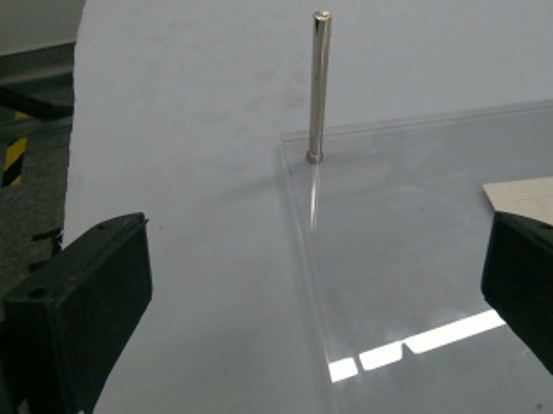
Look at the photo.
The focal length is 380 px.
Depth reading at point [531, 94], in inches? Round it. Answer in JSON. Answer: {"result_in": 8}
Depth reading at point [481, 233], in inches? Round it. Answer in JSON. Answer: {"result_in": 6}
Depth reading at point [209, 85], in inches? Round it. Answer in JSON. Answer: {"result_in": 9}
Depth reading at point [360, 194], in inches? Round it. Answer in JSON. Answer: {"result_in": 7}
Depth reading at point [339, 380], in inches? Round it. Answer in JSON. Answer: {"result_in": 5}
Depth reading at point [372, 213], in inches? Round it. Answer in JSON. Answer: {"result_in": 6}
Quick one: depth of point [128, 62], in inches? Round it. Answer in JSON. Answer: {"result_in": 9}
